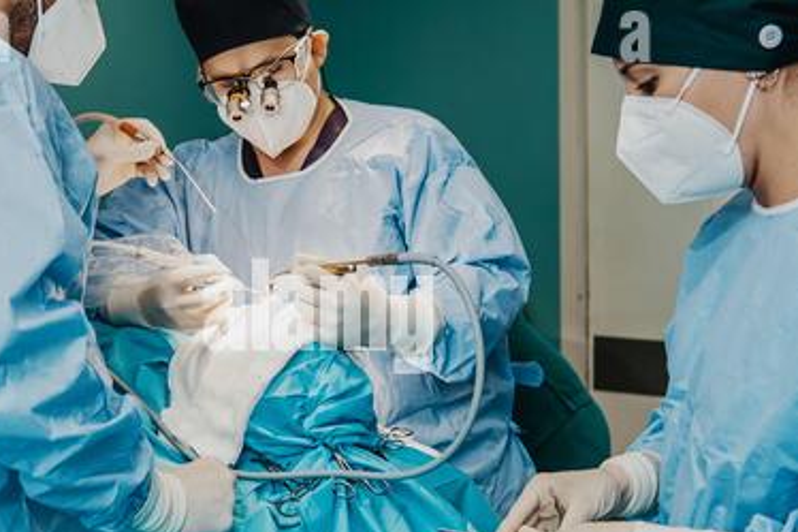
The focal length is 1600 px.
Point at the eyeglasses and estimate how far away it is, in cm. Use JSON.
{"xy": [261, 73], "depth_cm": 196.4}
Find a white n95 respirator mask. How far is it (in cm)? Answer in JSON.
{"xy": [681, 148], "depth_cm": 163.8}
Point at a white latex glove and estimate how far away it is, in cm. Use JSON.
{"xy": [585, 496], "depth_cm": 176.0}
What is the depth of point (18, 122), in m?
1.503
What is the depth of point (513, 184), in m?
2.176
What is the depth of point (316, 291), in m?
1.783
